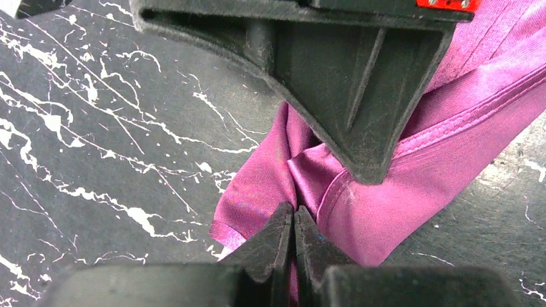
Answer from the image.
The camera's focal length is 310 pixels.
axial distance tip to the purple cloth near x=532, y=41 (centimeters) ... 5.0
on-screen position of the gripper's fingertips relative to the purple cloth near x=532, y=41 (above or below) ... below
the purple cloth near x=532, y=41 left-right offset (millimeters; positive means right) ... +106
